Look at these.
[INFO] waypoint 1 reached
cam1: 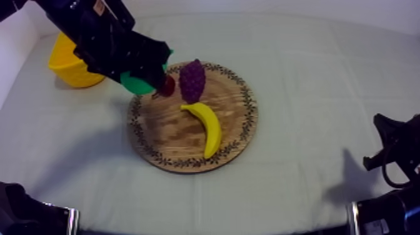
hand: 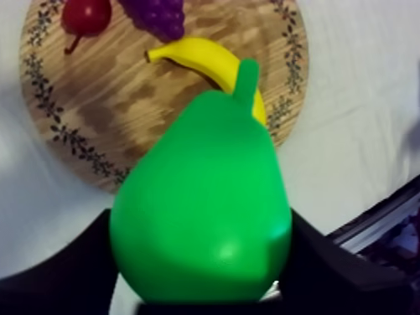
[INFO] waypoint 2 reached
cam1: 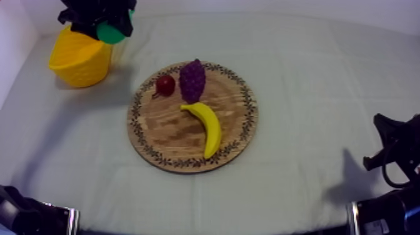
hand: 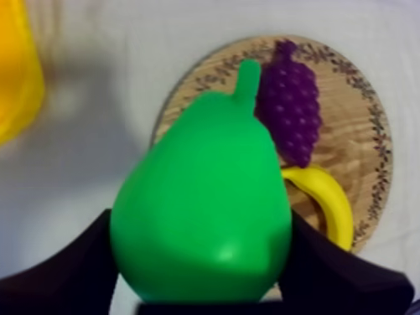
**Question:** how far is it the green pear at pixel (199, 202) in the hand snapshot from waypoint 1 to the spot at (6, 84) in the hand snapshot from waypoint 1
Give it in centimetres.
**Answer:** About 32.4 cm.

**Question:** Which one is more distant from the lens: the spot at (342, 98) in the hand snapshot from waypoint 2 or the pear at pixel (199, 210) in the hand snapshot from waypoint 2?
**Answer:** The spot at (342, 98) in the hand snapshot from waypoint 2 is the farther one.

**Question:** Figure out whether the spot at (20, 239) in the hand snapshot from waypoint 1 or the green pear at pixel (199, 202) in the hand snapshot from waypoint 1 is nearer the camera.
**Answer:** I'd say the green pear at pixel (199, 202) in the hand snapshot from waypoint 1.

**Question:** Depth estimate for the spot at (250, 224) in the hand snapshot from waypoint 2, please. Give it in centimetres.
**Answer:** Roughly 10.0 cm from the viewpoint.

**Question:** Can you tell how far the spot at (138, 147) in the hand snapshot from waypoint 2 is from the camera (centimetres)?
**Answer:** That's 37.0 cm.

